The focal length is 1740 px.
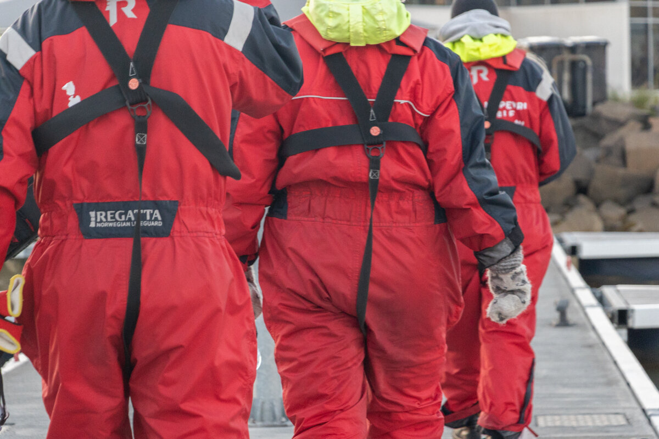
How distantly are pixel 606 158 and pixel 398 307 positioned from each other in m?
34.4

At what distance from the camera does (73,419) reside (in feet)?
15.1

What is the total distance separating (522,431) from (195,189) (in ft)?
13.0

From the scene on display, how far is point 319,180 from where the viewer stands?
20.5ft

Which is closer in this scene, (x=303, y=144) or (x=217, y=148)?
(x=217, y=148)

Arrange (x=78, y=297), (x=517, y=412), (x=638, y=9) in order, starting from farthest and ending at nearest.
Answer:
(x=638, y=9), (x=517, y=412), (x=78, y=297)

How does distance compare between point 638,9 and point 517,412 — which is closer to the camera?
point 517,412

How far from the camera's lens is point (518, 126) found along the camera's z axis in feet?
27.6

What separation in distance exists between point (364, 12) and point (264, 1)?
0.76 metres

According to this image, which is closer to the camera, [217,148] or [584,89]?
[217,148]

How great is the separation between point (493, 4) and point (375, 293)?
3.31m

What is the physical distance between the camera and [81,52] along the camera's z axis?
467 centimetres

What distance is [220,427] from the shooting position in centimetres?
464

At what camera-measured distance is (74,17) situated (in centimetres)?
470

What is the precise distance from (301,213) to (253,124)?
397 mm

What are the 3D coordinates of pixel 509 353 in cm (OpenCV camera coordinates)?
(86, 64, 827)

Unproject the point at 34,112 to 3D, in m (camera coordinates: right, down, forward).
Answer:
(-0.80, -0.29, 4.70)

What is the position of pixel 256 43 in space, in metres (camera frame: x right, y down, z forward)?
(-0.21, -0.50, 4.99)

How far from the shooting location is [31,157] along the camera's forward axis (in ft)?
15.3

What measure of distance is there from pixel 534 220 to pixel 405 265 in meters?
2.49

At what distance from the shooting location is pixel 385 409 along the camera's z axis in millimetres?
6461

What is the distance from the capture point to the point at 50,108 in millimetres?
4699

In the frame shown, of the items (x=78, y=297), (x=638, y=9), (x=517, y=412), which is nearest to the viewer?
(x=78, y=297)
